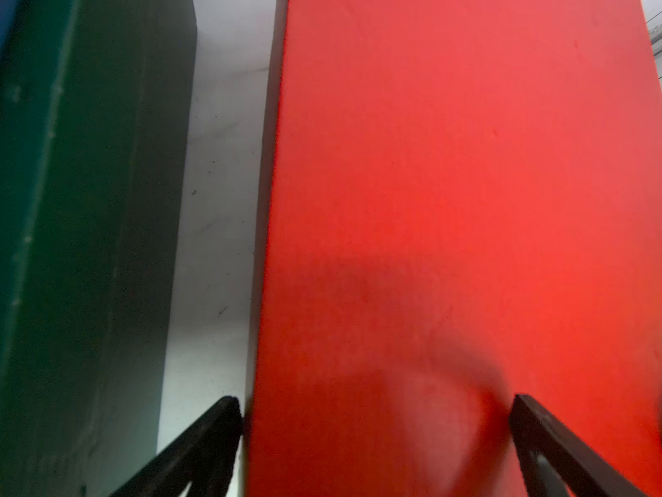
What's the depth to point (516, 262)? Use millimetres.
102 mm.
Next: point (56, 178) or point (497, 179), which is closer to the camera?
Point (56, 178).
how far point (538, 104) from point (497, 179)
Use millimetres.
55 mm.
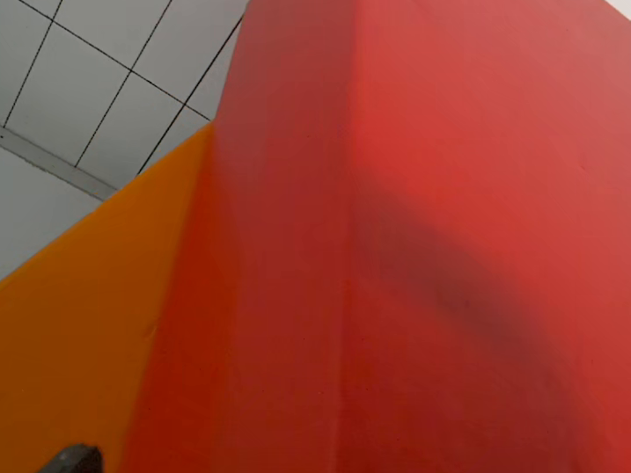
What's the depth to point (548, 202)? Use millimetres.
160 mm.
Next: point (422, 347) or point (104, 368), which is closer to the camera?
Point (422, 347).
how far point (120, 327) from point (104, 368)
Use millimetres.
13 mm.
